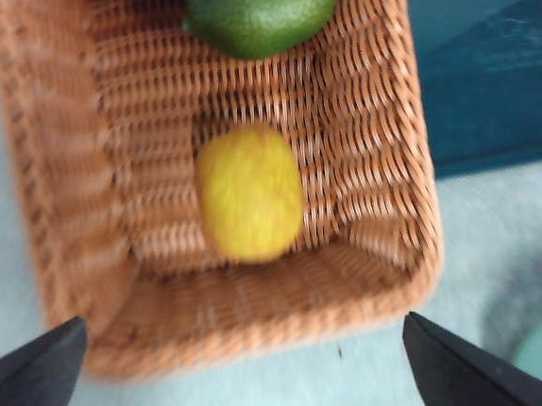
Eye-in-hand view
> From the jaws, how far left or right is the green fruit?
right by 0.6 centimeters
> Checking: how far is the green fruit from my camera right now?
21.5 centimeters
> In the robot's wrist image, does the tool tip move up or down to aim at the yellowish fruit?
up
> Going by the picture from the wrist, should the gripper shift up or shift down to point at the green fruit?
up
